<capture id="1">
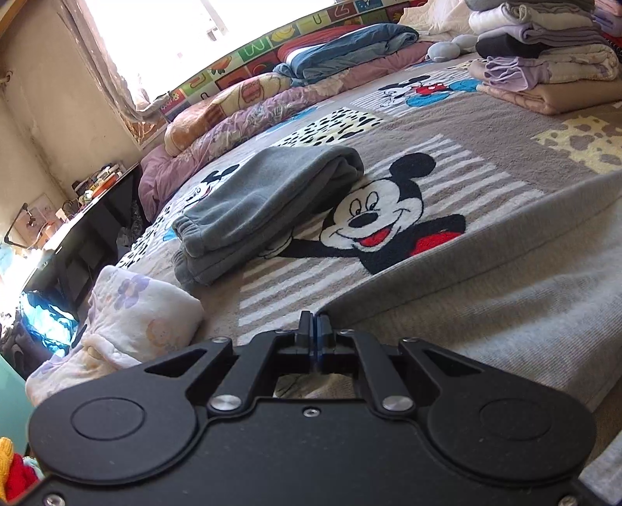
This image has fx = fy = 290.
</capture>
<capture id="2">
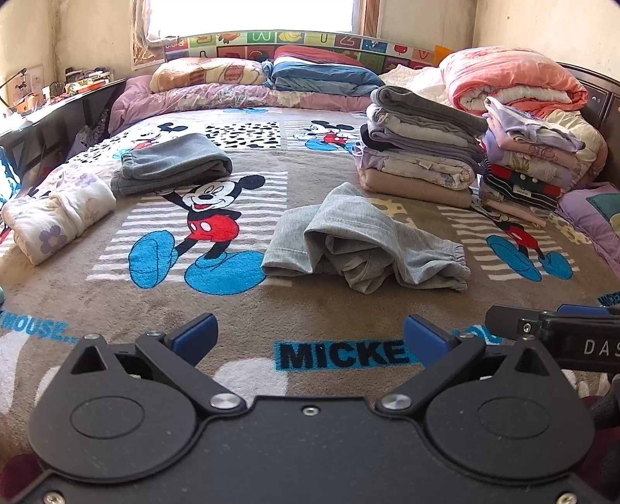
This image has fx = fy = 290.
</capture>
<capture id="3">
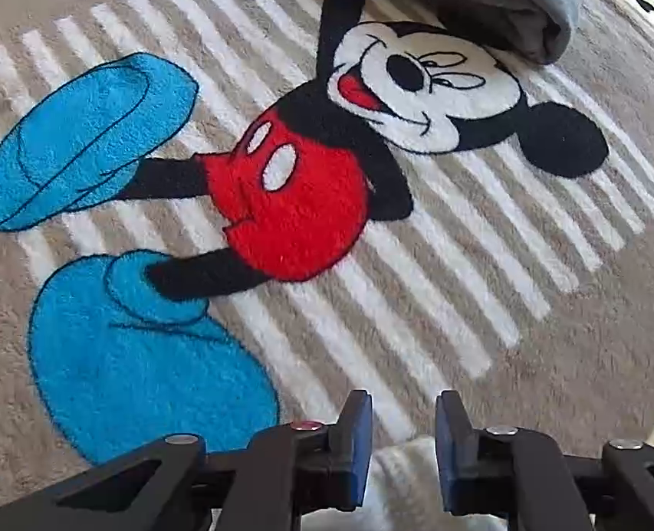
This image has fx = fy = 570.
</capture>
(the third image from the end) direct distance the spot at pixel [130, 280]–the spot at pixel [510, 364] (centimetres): 34.6
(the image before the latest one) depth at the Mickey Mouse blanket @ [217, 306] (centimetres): 31.7
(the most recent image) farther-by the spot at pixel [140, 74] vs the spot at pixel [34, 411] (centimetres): 8.6
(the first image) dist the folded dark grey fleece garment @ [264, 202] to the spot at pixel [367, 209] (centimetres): 11.4
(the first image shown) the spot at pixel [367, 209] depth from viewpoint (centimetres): 29.6
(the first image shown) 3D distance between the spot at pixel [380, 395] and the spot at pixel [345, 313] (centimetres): 9.6
